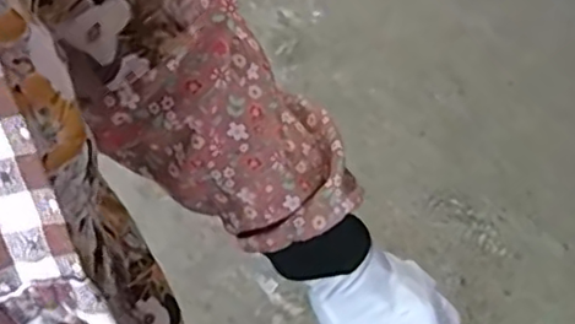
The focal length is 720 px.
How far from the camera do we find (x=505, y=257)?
141.0 cm

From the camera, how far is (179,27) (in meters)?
0.309

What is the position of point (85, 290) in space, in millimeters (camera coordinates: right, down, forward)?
(-44, 28, 161)

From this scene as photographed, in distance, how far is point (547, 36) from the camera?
1.799m

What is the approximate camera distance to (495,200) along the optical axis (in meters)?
1.499

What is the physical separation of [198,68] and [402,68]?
56.80 inches

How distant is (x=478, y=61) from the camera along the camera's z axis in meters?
1.730

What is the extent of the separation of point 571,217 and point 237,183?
1.228 metres

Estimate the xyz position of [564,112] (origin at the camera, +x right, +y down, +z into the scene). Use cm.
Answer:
(65.4, -11.7, 165.1)

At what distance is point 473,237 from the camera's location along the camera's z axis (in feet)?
4.725

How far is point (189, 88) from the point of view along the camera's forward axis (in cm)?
36.4

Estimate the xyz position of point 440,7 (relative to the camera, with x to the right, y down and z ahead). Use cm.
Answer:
(40.7, -40.8, 187.1)

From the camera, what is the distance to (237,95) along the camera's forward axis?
39.0 centimetres

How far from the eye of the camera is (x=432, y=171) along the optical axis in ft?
5.111
